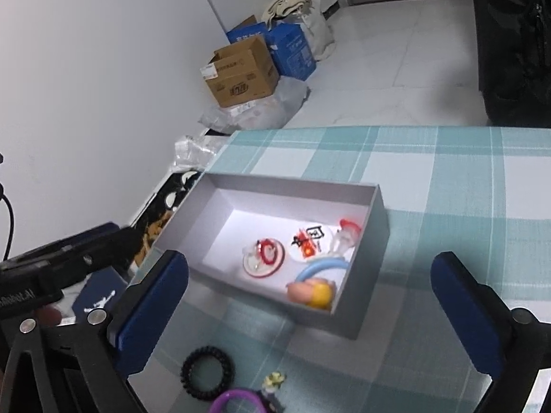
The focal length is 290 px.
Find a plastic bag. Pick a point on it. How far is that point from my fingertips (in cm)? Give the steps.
Where the fingertips would meet: pixel (313, 248), depth ≈ 12.9 cm
Plastic bag: pixel (270, 112), depth ≈ 113.3 cm
Ahead = object depth - fingertip depth = 113.3 - 12.9 = 100.4 cm
Right of the fingertips ≈ -16.3 cm
Down from the fingertips ≈ -25.7 cm
Straight-line distance = sqrt(ahead^2 + right^2 + down^2) = sqrt(100.4^2 + (-16.3)^2 + (-25.7)^2) = 104.9 cm
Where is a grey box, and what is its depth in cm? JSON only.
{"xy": [223, 204], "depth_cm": 30.6}
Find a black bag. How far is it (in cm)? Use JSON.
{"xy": [528, 5], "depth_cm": 24.0}
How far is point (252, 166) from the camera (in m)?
0.37
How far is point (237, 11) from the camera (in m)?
1.33
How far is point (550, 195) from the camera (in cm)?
19.1
